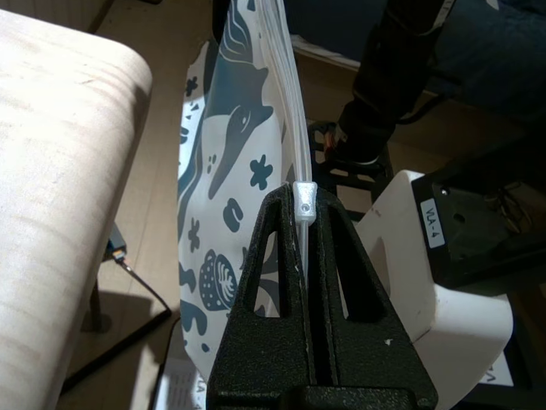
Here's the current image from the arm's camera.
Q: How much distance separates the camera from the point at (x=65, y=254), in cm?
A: 24.2
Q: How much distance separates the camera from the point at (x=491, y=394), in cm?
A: 42.6
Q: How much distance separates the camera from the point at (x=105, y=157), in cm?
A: 30.0
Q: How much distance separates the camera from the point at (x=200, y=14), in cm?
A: 182.8
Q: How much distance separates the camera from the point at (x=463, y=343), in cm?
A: 25.4
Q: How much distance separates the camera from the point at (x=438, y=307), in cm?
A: 24.3
